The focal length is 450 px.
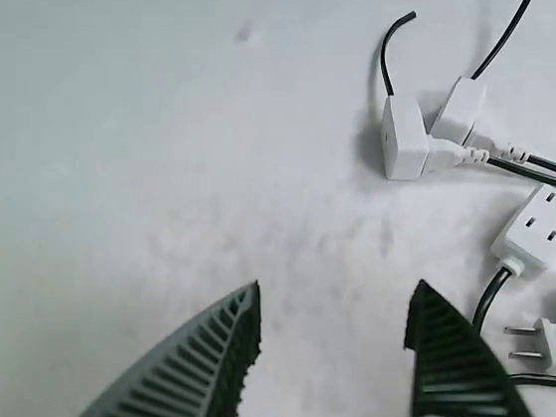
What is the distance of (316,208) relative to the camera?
0.270 m

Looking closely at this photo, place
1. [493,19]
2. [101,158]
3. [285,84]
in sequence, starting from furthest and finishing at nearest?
[493,19]
[285,84]
[101,158]

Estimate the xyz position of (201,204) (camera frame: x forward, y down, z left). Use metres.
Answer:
(0.277, -0.002, 0.047)

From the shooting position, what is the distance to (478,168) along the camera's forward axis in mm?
280

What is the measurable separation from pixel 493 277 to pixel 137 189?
213mm

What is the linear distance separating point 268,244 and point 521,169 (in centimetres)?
15.9

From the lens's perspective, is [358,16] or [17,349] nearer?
[17,349]

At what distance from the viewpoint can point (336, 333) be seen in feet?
0.746

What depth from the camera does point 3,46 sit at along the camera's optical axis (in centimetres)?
37.7

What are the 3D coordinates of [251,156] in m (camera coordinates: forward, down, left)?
(0.296, -0.034, 0.018)

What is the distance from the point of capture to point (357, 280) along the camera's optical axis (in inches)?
9.57

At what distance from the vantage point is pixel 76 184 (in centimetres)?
29.0

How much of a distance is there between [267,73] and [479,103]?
0.502 ft

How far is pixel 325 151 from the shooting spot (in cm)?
29.5

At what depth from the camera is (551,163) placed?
268mm

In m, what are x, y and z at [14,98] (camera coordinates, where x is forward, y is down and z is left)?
(0.339, -0.082, 0.196)

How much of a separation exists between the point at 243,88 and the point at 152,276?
0.157 m

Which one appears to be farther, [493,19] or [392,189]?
[493,19]

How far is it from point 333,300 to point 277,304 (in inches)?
1.19

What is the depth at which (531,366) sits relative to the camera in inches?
8.38

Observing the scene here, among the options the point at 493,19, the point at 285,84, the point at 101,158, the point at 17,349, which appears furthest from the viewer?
the point at 493,19

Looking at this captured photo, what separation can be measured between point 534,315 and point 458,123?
11.4 centimetres

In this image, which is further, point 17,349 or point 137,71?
point 137,71
